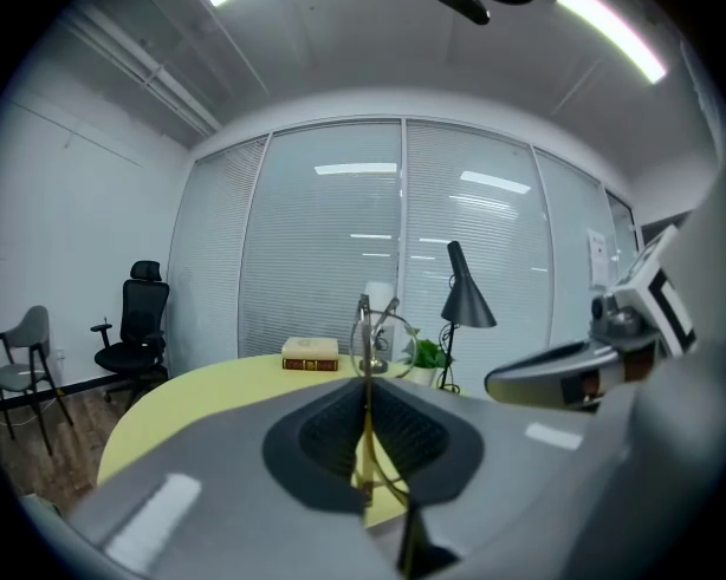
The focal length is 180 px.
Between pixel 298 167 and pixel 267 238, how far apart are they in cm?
58.0

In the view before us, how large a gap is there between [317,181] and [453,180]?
0.911 m

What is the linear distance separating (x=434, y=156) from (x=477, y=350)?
4.219ft

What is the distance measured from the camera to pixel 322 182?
3.574 ft

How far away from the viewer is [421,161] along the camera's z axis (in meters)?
1.010

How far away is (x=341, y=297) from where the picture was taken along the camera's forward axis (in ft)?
3.417

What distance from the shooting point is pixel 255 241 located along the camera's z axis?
3.702ft

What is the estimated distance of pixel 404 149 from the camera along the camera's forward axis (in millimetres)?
1022

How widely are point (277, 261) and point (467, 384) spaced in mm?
1430

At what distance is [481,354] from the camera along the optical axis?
91.5 cm

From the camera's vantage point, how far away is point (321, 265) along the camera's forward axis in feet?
3.491

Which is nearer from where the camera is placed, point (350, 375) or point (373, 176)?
point (350, 375)

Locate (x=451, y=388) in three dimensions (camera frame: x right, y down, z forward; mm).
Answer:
(295, 330, 519)

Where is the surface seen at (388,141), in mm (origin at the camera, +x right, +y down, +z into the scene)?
(183, -1068, 1048)

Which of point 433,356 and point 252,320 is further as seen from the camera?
point 252,320

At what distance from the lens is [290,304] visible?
1077mm

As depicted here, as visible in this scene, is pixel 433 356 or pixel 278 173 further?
pixel 278 173

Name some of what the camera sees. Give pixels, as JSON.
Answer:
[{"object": "glasses", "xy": [376, 336]}]
